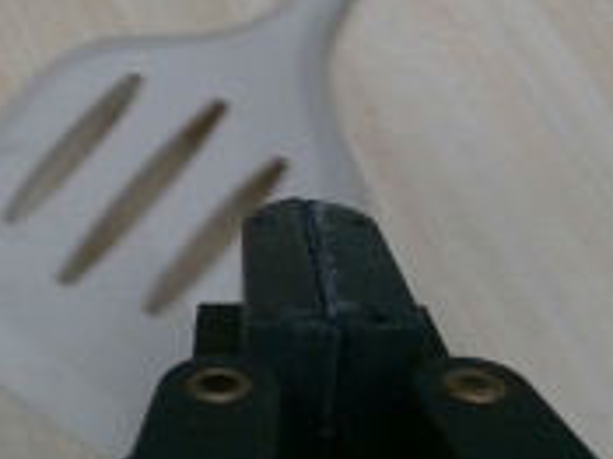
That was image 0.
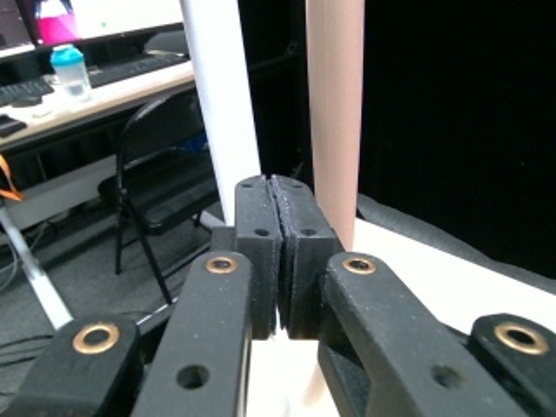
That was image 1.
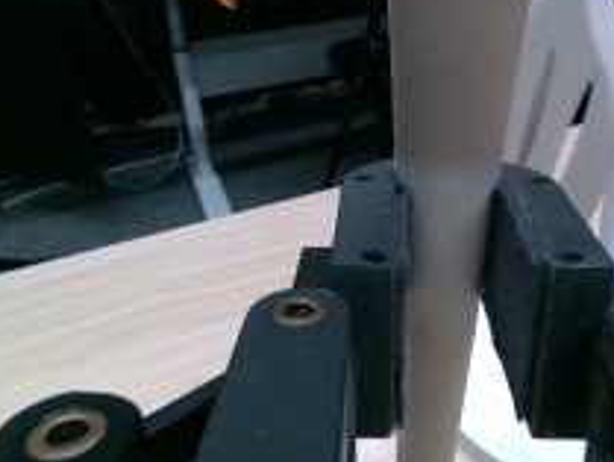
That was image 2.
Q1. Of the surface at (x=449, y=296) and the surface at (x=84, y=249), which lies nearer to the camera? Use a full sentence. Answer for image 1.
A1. Comparing how far the surface at (x=449, y=296) and the surface at (x=84, y=249) are from the camera, the nearer is the surface at (x=449, y=296).

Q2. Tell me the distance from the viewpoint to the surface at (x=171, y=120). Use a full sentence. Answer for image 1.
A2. The estimated depth of the surface at (x=171, y=120) from the camera is 1.021 m.

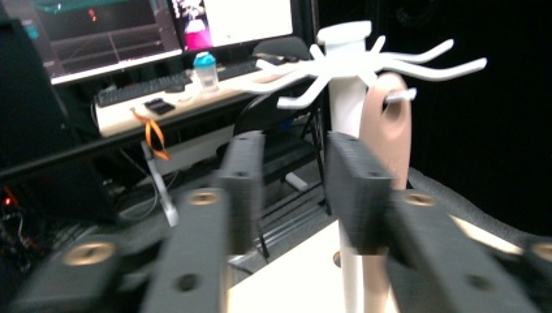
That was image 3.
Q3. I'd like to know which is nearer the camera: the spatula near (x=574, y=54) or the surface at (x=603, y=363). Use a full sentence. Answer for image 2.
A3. Of the spatula near (x=574, y=54) and the surface at (x=603, y=363), nearest the camera position is the surface at (x=603, y=363).

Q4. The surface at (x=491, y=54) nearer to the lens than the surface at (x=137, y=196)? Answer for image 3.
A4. Yes.

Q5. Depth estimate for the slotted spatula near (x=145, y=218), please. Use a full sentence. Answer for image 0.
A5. The distance between the camera and the slotted spatula near (x=145, y=218) comes out to 0.186 m.

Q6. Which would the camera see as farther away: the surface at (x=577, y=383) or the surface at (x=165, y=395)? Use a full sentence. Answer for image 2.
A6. Given the surface at (x=577, y=383) and the surface at (x=165, y=395), the farther one from the lens is the surface at (x=165, y=395).

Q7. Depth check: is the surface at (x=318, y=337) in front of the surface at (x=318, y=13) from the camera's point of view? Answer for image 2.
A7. Yes.

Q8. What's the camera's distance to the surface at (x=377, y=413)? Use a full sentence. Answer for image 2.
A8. The photo places the surface at (x=377, y=413) at a depth of 0.085 m.

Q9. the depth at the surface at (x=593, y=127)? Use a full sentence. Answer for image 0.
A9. Along the camera's viewing axis, the surface at (x=593, y=127) is 0.201 m out.

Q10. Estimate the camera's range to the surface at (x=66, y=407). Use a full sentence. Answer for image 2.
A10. The surface at (x=66, y=407) has a depth from the camera of 0.067 m.

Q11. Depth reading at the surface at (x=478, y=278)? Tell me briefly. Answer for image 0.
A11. The scene depth at the surface at (x=478, y=278) is 0.188 m.

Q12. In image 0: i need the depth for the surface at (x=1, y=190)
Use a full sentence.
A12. Measured from the camera, the surface at (x=1, y=190) is 0.186 m away.

